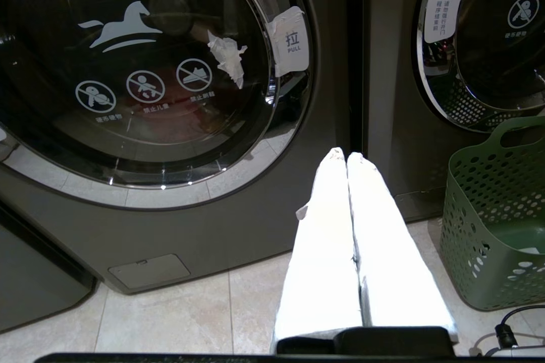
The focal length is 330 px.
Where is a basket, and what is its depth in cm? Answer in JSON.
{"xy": [537, 217], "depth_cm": 87.8}
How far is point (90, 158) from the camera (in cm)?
56.6
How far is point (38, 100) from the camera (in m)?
0.485
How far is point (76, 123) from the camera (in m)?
0.520
